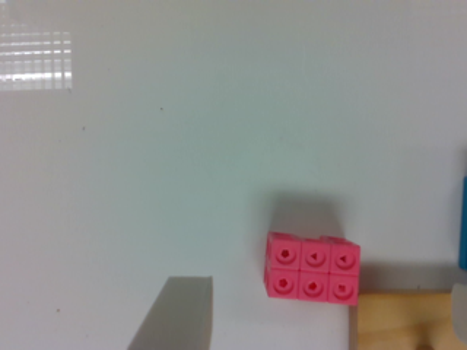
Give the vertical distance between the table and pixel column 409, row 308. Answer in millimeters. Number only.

20

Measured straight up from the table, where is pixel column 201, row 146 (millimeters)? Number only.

0

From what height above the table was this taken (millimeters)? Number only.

332

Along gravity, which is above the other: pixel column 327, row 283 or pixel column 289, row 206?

pixel column 327, row 283

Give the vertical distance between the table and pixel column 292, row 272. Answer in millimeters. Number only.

37

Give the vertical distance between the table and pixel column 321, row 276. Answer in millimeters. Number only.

37

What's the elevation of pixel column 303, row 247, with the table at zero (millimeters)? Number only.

36

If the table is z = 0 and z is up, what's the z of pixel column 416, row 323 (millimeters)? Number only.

21

